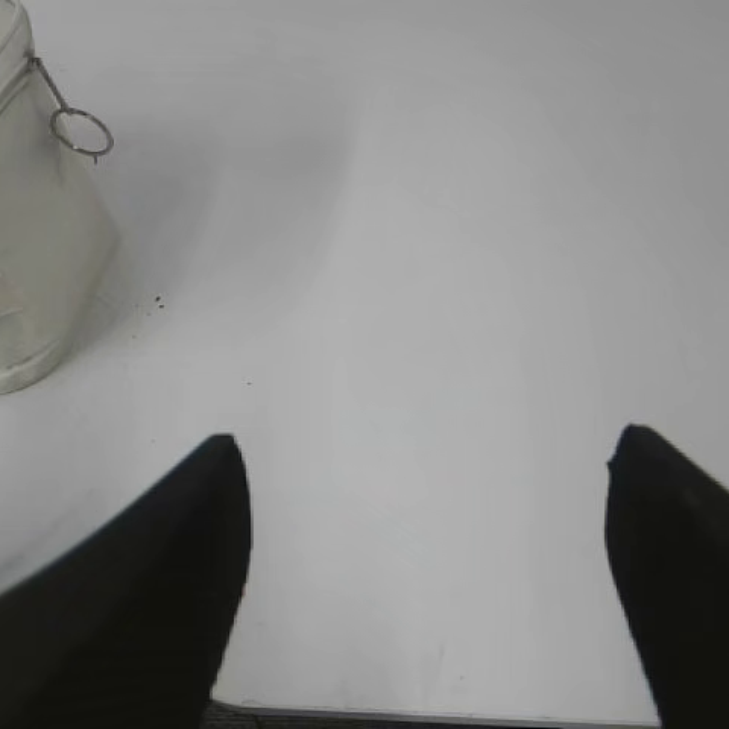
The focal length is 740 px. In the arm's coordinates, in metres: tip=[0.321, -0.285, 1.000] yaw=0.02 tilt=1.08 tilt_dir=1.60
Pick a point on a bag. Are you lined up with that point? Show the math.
Bag: at (12, 257)
Spot straight below the gripper: below the picture
Gap right in the picture: about -0.188 m
Gap up in the picture: about 0.186 m
Picture right, in the arm's axes = (cos(yaw), sin(yaw)) = (cos(0.02), sin(0.02)) = (1.000, 0.020)
Picture up, in the arm's axes = (-sin(yaw), cos(yaw)) = (-0.020, 1.000)
Move = gap right * picture right + gap up * picture up = -0.188 * (1.000, 0.020) + 0.186 * (-0.020, 1.000) = (-0.192, 0.182) m
New position = tip + move = (0.321, -0.285) + (-0.192, 0.182) = (0.129, -0.103) m
Length of the move = sqrt((-0.192)^2 + 0.182^2) = 0.265 m
Lined up (within 0.02 m)? 0.265 >= 0.02, so no
